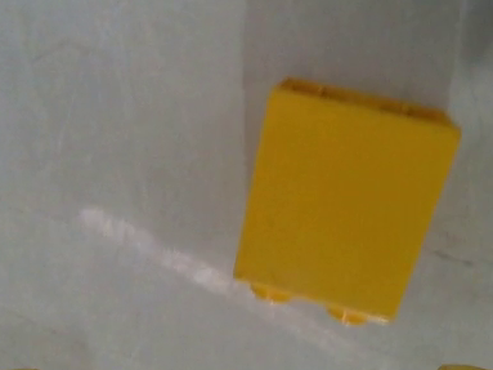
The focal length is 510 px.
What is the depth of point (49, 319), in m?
0.14
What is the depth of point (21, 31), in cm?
10.8
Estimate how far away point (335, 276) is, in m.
0.09
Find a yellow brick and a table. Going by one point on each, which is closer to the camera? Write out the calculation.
Yellow brick: at (345, 203), depth ≈ 8.8 cm
Table: at (18, 85), depth ≈ 11.3 cm
Compare the depths: 8.8 < 11.3
Closer: yellow brick
